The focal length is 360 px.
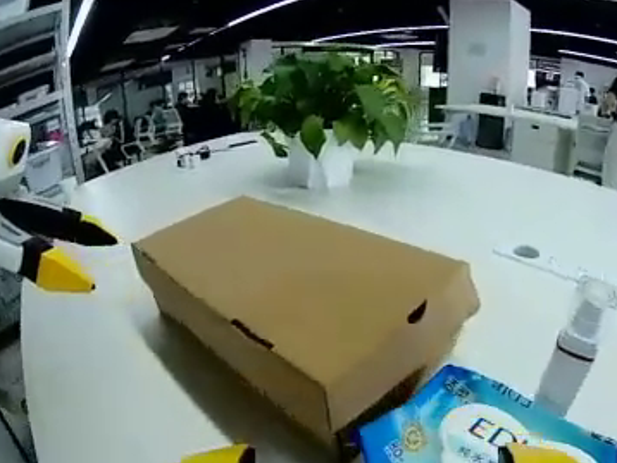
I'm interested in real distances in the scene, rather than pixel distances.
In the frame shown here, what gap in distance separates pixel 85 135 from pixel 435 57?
5729 millimetres

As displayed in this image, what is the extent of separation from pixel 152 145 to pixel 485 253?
571.5cm

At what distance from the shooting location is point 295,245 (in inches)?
11.93

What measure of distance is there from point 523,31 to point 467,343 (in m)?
5.957

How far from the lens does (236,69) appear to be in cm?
641.0

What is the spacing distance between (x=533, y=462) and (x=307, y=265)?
21.1 cm

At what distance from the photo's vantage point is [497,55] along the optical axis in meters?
4.358

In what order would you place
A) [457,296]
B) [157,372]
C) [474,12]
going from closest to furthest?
1. [457,296]
2. [157,372]
3. [474,12]

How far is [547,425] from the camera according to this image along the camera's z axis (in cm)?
16.4

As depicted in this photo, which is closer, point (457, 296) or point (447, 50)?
point (457, 296)

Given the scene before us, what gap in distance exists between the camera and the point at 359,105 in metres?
0.669

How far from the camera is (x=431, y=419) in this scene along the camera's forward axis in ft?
0.624

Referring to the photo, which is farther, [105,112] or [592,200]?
[105,112]

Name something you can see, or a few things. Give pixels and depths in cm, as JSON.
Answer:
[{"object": "spray bottle", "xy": [573, 341], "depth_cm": 16.2}]

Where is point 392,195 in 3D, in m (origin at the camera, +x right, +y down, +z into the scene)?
(0.159, -0.072, 0.688)

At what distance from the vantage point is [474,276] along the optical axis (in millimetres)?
398

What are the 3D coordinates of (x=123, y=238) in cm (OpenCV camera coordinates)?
(-37.2, 0.0, 66.2)

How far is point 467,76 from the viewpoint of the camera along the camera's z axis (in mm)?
4783
